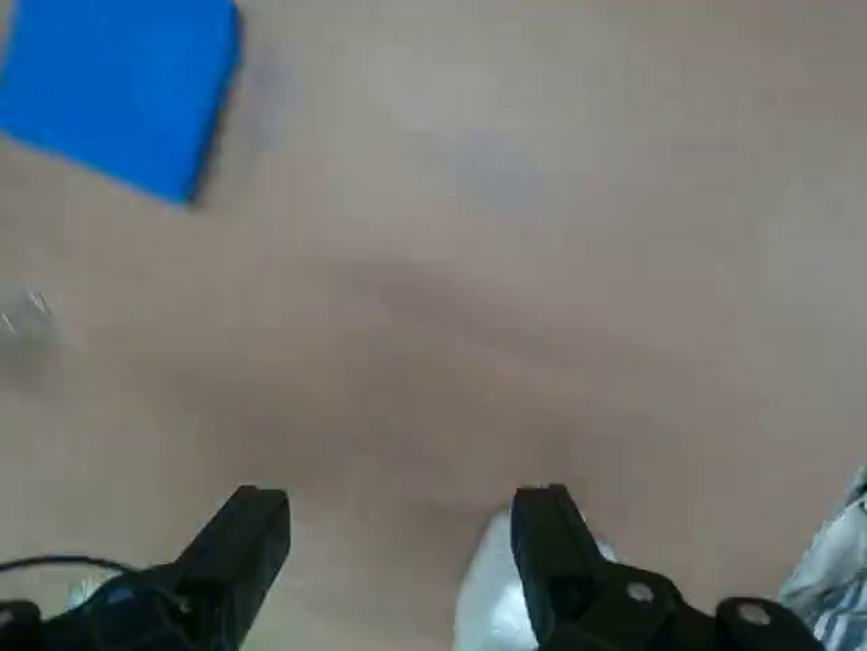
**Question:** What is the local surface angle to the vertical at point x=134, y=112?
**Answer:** 89 deg

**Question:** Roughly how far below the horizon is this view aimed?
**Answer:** 76 deg

